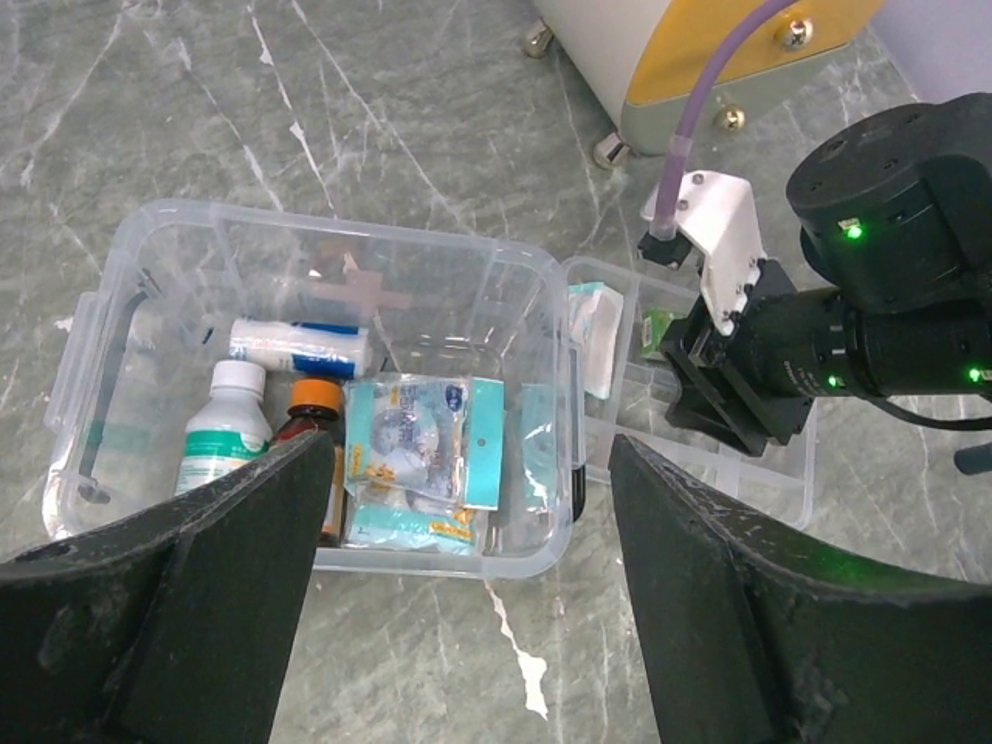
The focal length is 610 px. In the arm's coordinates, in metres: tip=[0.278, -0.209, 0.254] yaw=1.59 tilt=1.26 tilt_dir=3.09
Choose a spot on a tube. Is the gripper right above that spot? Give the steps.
Tube: at (662, 225)
Going straight down, the gripper lands at: (422, 547)
Gap right in the image: about 0.098 m
Gap up in the image: about 0.142 m
Image right, in the arm's axes = (cos(yaw), sin(yaw)) = (cos(1.59), sin(1.59)) = (-0.019, 1.000)
Image up, in the arm's axes = (-sin(yaw), cos(yaw)) = (-1.000, -0.019)
Move = gap right * image right + gap up * image up = 0.098 * (-0.019, 1.000) + 0.142 * (-1.000, -0.019) = (-0.144, 0.095) m
Goal = tip + move = (0.278, -0.209) + (-0.144, 0.095) = (0.134, -0.114) m
Length of the move = sqrt((-0.144)^2 + 0.095^2) = 0.173 m
Lined up (within 0.02 m)? 0.173 >= 0.02, so no
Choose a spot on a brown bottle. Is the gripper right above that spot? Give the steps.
Brown bottle: at (315, 399)
Going straight down, the gripper lands at: (422, 547)
Gap right in the image: about -0.067 m
Gap up in the image: about 0.080 m
Image right, in the arm's axes = (cos(yaw), sin(yaw)) = (cos(1.59), sin(1.59)) = (-0.019, 1.000)
Image up, in the arm's axes = (-sin(yaw), cos(yaw)) = (-1.000, -0.019)
Move = gap right * image right + gap up * image up = -0.067 * (-0.019, 1.000) + 0.080 * (-1.000, -0.019) = (-0.079, -0.069) m
Goal = tip + move = (0.278, -0.209) + (-0.079, -0.069) = (0.199, -0.278) m
Length of the move = sqrt((-0.079)^2 + (-0.069)^2) = 0.105 m
Lined up (within 0.02 m)? 0.105 >= 0.02, so no
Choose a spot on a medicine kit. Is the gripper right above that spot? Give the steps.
Medicine kit: at (450, 337)
Going straight down, the gripper lands at: (422, 547)
Gap right in the image: about 0.011 m
Gap up in the image: about 0.134 m
Image right, in the arm's axes = (cos(yaw), sin(yaw)) = (cos(1.59), sin(1.59)) = (-0.019, 1.000)
Image up, in the arm's axes = (-sin(yaw), cos(yaw)) = (-1.000, -0.019)
Move = gap right * image right + gap up * image up = 0.011 * (-0.019, 1.000) + 0.134 * (-1.000, -0.019) = (-0.134, 0.008) m
Goal = tip + move = (0.278, -0.209) + (-0.134, 0.008) = (0.144, -0.201) m
Length of the move = sqrt((-0.134)^2 + 0.008^2) = 0.134 m
Lined up (within 0.02 m)? 0.134 >= 0.02, so no
